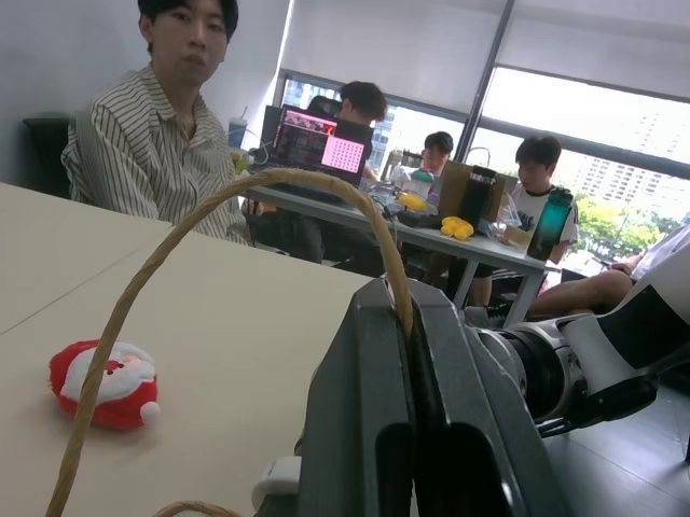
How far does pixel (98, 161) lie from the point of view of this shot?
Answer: 830 mm
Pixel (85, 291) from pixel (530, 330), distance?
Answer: 446 mm
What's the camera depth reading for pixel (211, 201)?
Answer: 107 mm
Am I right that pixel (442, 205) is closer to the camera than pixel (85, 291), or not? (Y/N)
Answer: N
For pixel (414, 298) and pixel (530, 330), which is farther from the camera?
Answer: pixel (530, 330)
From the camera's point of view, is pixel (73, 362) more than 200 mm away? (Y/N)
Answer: Y
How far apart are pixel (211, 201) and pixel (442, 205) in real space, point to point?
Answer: 1133 mm
